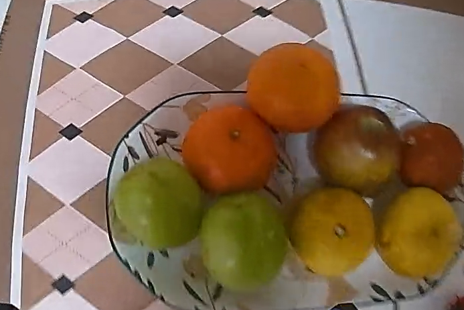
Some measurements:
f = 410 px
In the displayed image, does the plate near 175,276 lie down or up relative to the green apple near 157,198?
down
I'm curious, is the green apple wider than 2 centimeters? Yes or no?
yes
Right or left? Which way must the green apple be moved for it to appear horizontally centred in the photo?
right
